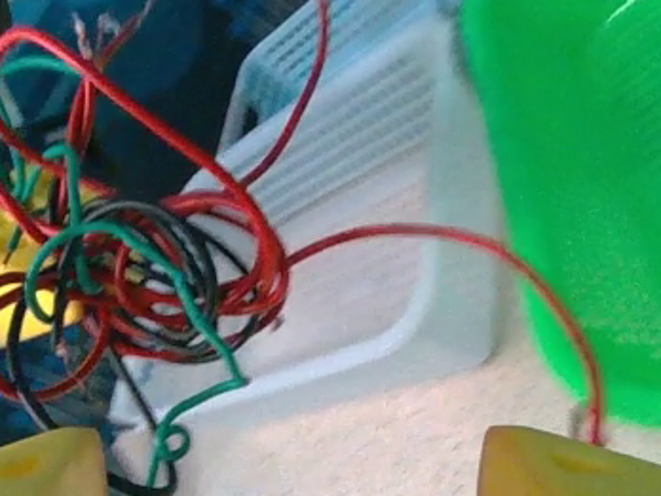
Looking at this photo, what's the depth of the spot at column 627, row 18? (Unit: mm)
517 mm

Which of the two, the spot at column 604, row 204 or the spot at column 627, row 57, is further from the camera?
the spot at column 627, row 57

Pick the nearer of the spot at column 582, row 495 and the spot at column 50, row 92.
the spot at column 582, row 495

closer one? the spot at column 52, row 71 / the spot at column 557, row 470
the spot at column 557, row 470

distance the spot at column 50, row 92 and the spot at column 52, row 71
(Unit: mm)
24 mm

